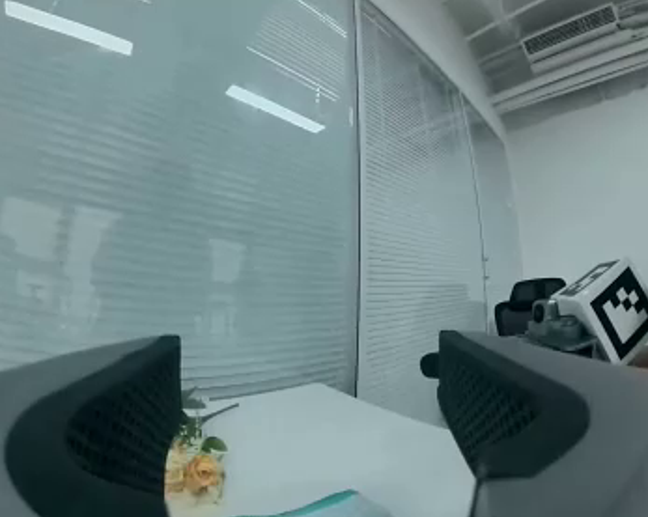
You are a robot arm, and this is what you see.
<question>Find how much deeper pixel column 253, row 101 is than pixel column 535, row 335 in this image. Report lengths in centimetres. Format: JSON</question>
<answer>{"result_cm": 39}</answer>
<question>Find the depth of pixel column 559, row 124. Report lengths in centimetres. Format: JSON</question>
<answer>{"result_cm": 196}</answer>
<question>Which is closer to the camera if you compare pixel column 352, row 275 and pixel column 234, row 77? Format: JSON</question>
<answer>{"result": "pixel column 234, row 77"}</answer>
